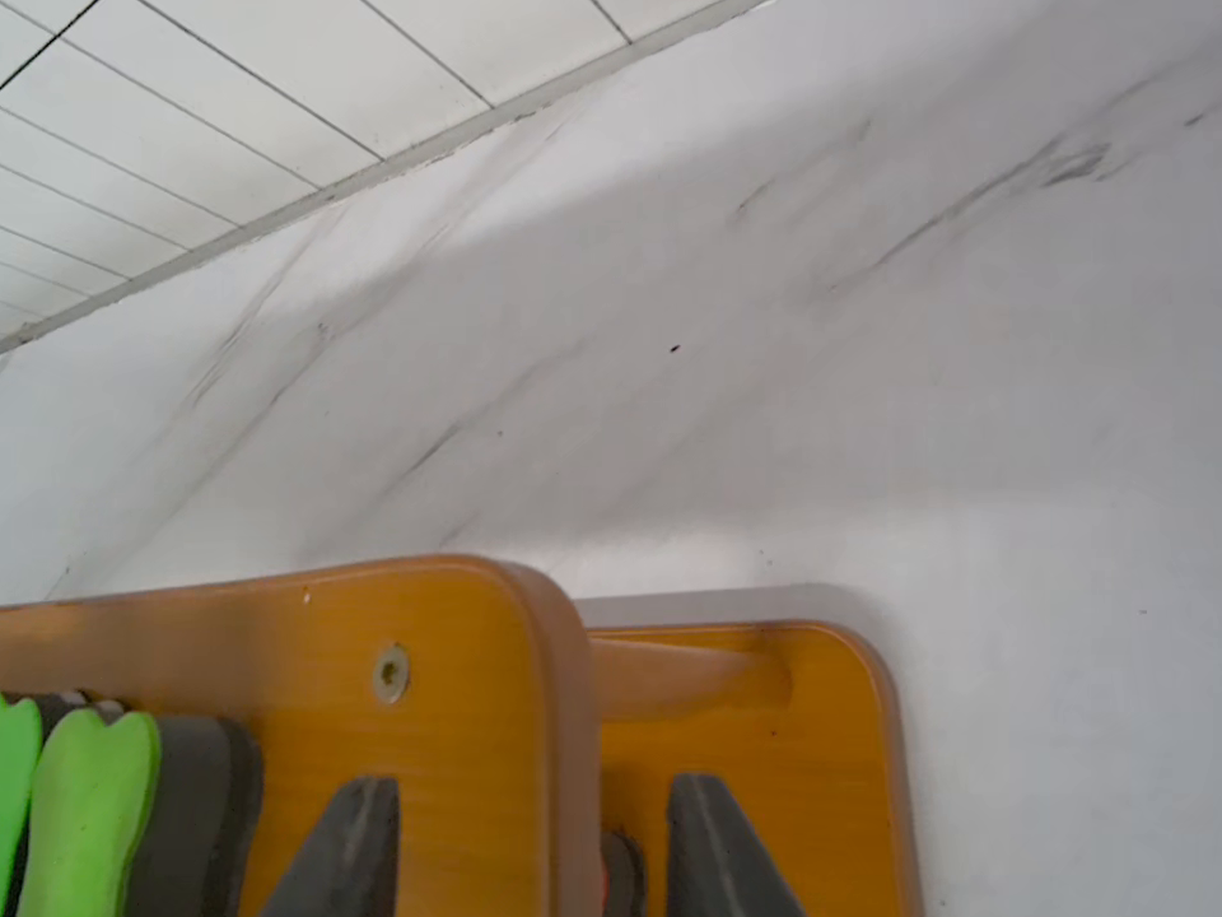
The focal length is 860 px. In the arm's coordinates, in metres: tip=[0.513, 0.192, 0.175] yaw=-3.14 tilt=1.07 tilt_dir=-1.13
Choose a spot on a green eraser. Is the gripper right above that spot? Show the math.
Green eraser: at (98, 762)
Spot straight below the gripper: (606, 821)
Error right in the image ≈ -0.083 m
Error up in the image ≈ 0.006 m
Image right, in the arm's axes = (cos(yaw), sin(yaw)) = (cos(-3.14), sin(-3.14)) = (-1.000, -0.002)
Image up, in the arm's axes = (-sin(yaw), cos(yaw)) = (0.002, -1.000)
Move = error right * image right + error up * image up = -0.083 * (-1.000, -0.002) + 0.006 * (0.002, -1.000) = (0.083, -0.006) m
Target = tip + move = (0.513, 0.192) + (0.083, -0.006) = (0.596, 0.186) m
Length of the move = sqrt(0.083^2 + (-0.006)^2) = 0.083 m
Lined up (within 0.02 m)? 0.083 >= 0.02, so no
